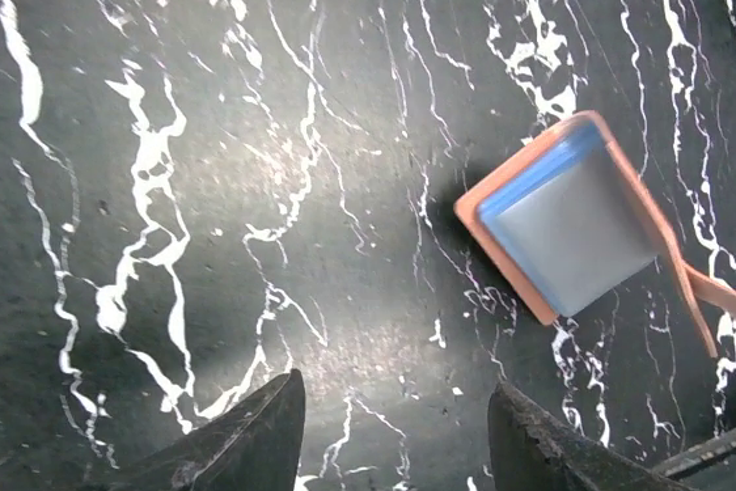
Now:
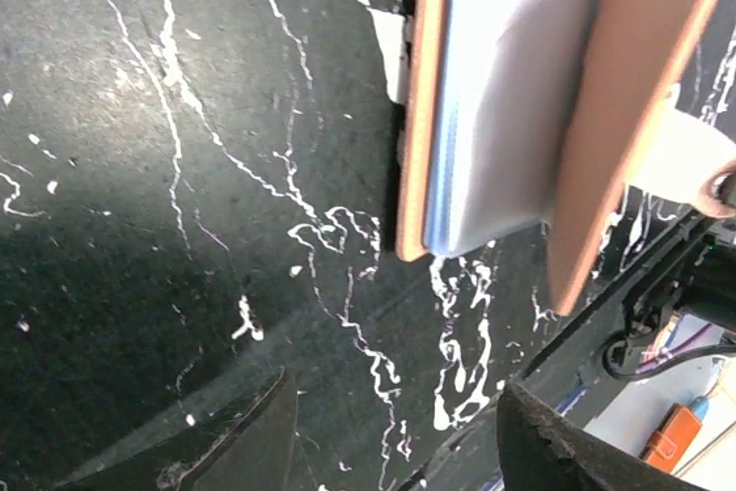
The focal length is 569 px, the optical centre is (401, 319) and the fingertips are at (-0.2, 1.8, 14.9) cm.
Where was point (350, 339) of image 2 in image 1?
[496, 371]
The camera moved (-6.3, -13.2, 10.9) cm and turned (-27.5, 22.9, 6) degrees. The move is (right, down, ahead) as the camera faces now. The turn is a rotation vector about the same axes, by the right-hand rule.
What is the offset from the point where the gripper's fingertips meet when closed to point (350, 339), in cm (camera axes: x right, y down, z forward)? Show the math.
Match in image 1: (496, 371)
Lens distortion: small
With the camera's turn undone = (496, 371) rotated by (27.5, -22.9, -6) degrees = (249, 82)
Disparity in y = 82 − 339 = -257 px
Pixels from centre = 82 − 319 = -237 px
Depth = (focal length × move down − pixels from centre × move ahead) ÷ disparity = (569 × (-13.2) − (-237) × 10.9) ÷ (-257) = (-7510.8 − (-2583.3)) ÷ (-257) = -4927.5 ÷ (-257) = 19.2 cm
Right of the camera = (x − centre x) × depth ÷ focal length = (350 − 401) × 19.2 ÷ 569 = -1.7 cm
Down from the camera = (y − centre y) × depth ÷ focal length = (339 − 319) × 19.2 ÷ 569 = 0.7 cm
Offset = (right, down, depth) − fingertips = (-1.7, 0.7, 19.2) − (-0.2, 1.8, 14.9) = (-1.5, -1.1, 4.3) cm
Would closing now pinch that exact spot? no
